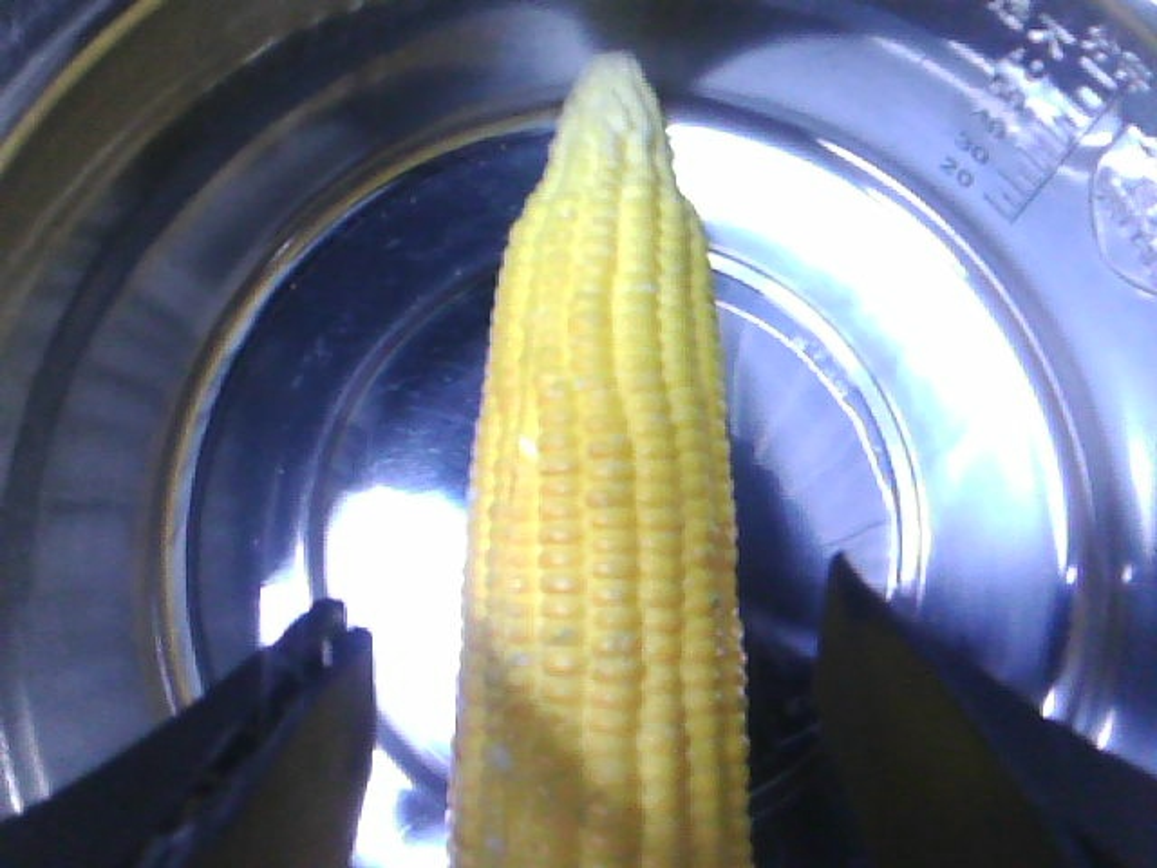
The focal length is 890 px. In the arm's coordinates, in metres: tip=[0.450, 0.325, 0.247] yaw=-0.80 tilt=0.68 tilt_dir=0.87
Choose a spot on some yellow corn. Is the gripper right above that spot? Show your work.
Yellow corn: pixel (604, 545)
Spot straight below the gripper: (605, 664)
Error right in the image ≈ 0.000 m
Error up in the image ≈ 0.019 m
Image right, in the arm's axes = (cos(yaw), sin(yaw)) = (cos(-0.80), sin(-0.80)) = (0.697, -0.717)
Image up, in the arm's axes = (-sin(yaw), cos(yaw)) = (0.717, 0.697)
Move = error right * image right + error up * image up = 0.000 * (0.697, -0.717) + 0.019 * (0.717, 0.697) = (0.014, 0.013) m
New position = tip + move = (0.450, 0.325) + (0.014, 0.013) = (0.464, 0.338) m
Length of the move = sqrt(0.014^2 + 0.013^2) = 0.019 m
Lined up (within 0.02 m)? 0.019 < 0.02, so yes
